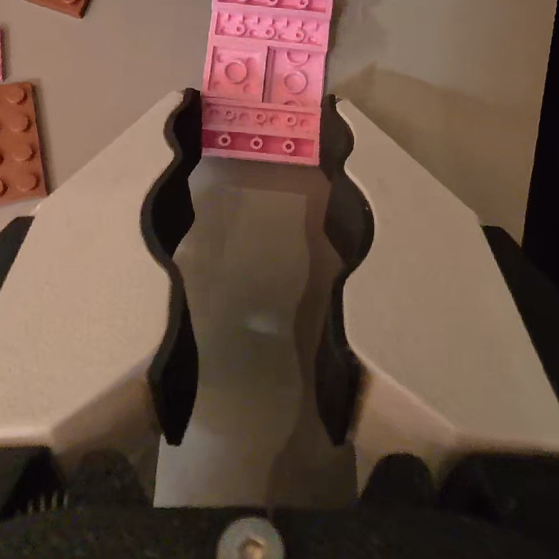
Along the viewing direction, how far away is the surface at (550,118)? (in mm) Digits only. 160
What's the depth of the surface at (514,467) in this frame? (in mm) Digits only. 67
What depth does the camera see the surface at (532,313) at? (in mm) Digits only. 82
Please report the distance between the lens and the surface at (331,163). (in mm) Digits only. 124
